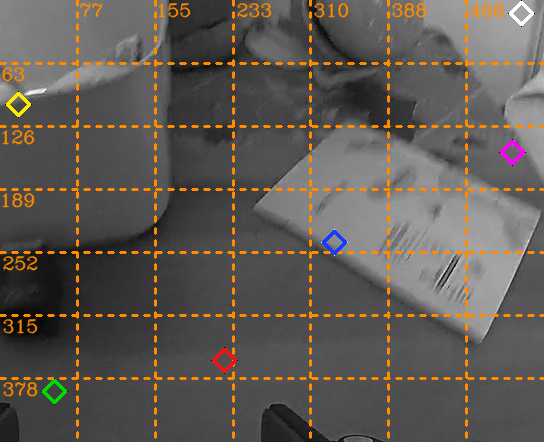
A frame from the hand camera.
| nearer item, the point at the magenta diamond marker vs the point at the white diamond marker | The point at the magenta diamond marker |
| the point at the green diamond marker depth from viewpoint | 23.6 cm |
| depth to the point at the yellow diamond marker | 21.0 cm |
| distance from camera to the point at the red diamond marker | 25.4 cm |
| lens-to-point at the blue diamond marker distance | 30.6 cm |
